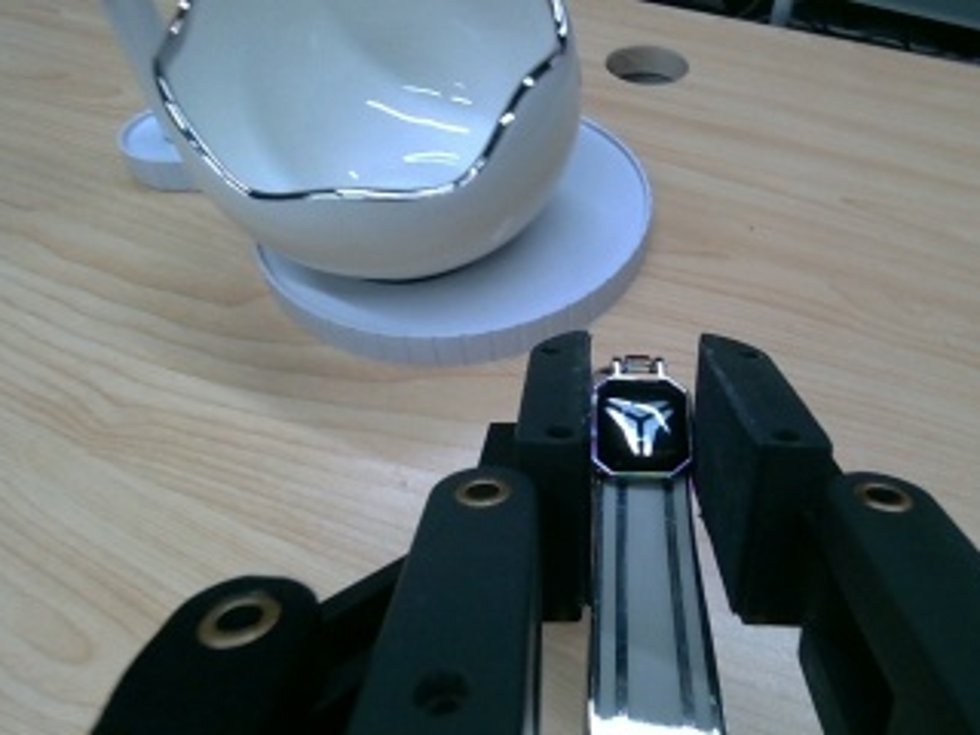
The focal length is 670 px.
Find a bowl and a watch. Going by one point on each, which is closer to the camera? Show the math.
Bowl: at (372, 114), depth ≈ 27.3 cm
Watch: at (650, 638), depth ≈ 7.4 cm
Comparison: 7.4 < 27.3
Closer to the camera: watch
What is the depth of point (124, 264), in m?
0.276
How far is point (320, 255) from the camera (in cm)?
21.2
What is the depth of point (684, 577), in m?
0.082
